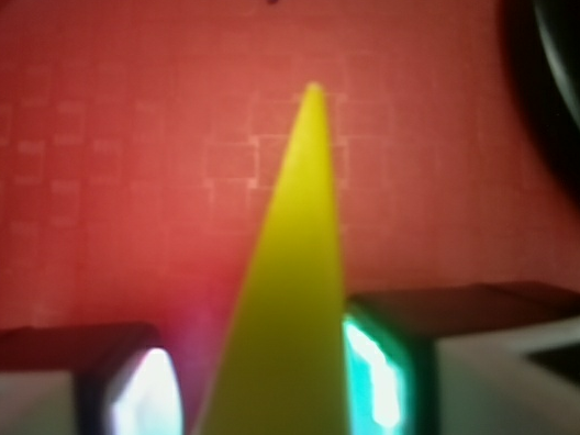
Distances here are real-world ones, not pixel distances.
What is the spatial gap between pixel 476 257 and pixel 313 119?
4.6 centimetres

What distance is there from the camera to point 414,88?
0.266 feet

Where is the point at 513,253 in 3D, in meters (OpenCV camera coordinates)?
(0.048, 0.008, 0.080)

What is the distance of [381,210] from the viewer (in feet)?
0.259

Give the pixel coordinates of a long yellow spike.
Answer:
(291, 312)

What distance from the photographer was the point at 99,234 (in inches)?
2.91

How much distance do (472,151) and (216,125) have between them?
56mm

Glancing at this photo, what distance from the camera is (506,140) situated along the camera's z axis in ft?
0.267

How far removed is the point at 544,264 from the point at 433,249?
2.5 cm

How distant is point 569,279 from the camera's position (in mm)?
80

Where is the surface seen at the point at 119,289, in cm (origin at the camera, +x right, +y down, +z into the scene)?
(-3.6, 1.5, 7.3)

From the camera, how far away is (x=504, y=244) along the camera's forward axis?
0.080m

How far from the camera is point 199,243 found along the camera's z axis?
7.5cm

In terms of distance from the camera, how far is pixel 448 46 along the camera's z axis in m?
0.082

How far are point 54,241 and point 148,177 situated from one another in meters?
0.025
